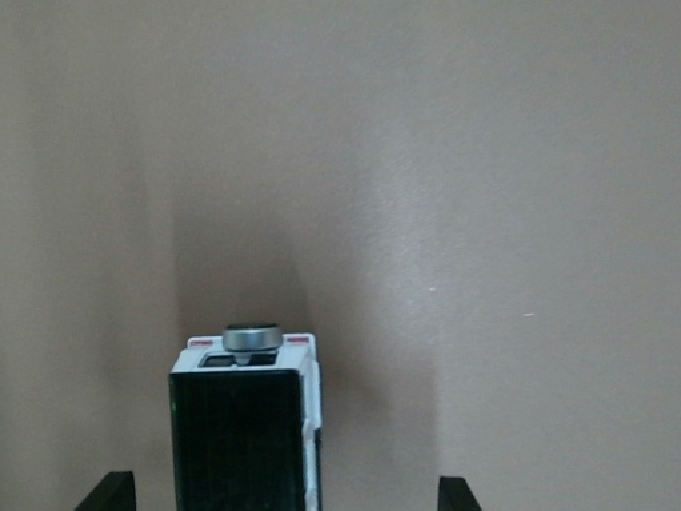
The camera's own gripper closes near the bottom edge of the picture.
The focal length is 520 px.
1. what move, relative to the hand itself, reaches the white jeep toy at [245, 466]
left by 1.3 centimeters; up by 1.3 centimeters; back by 1.1 centimeters
